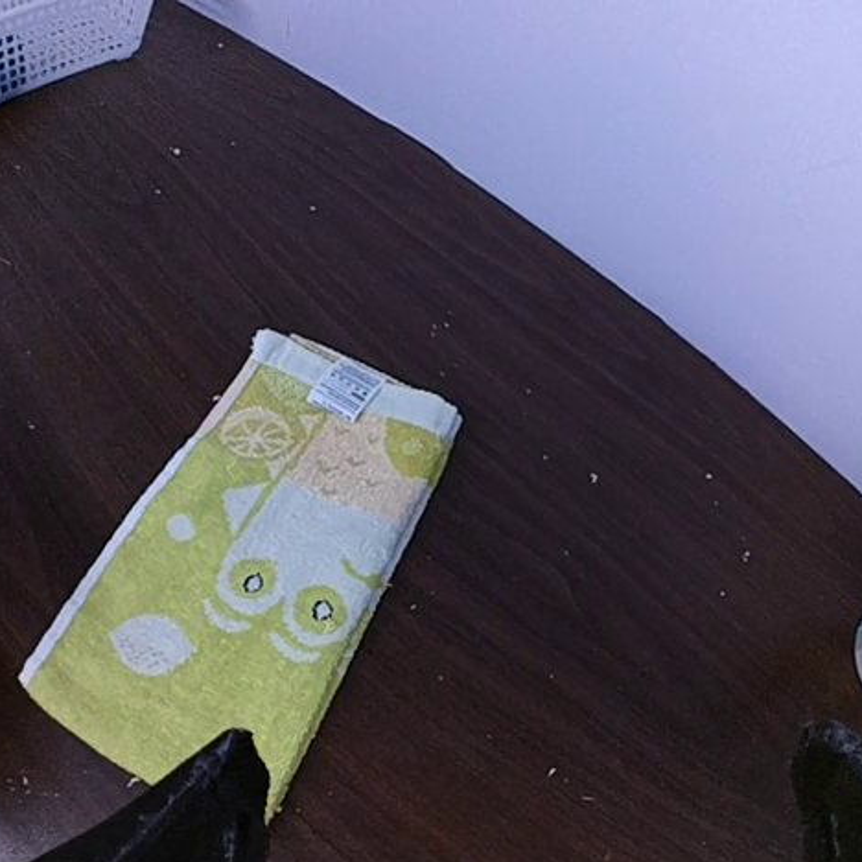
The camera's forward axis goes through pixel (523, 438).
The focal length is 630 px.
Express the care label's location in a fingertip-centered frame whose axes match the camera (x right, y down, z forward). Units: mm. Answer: (-97, -82, 240)
